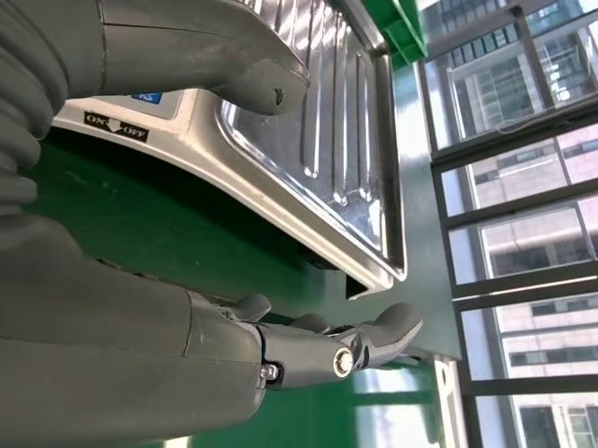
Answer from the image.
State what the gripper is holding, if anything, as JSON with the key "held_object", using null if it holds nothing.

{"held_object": null}

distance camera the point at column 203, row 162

8.3 inches

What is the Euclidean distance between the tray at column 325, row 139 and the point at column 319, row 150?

0.9 inches

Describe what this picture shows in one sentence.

A grey robotic hand is beside a weighing scale with a shiny ridged metal tray on a green surface, with large windows looking out on buildings in the background.

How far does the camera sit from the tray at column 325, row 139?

13.4 inches

